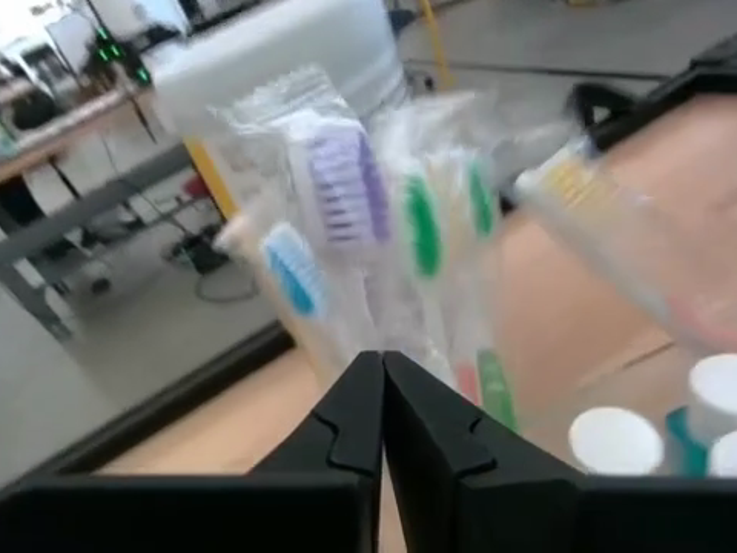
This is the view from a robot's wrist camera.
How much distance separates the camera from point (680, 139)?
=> approximately 425 mm
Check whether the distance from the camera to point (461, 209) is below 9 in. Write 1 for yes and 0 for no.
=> 1
